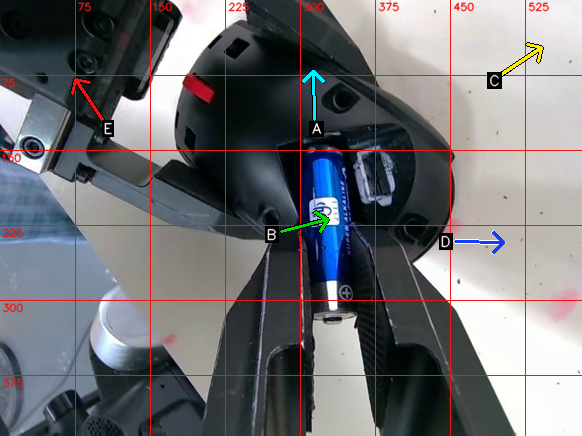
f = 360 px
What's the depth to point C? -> The distance from the camera to point C is 10.2 cm.
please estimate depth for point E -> The camera sees point E at a depth of 9.0 cm.
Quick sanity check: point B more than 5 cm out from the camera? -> yes
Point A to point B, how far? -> Taking depth into account, point A and point B are 4.4 cm apart.
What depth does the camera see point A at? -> Seen from the camera, point A lies at a depth of 10.4 cm.
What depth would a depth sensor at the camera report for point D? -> Along the camera's viewing axis, point D is 10.8 cm out.
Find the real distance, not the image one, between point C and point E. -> In the real scene, point C and point E are separated by 12.8 cm, point to point.
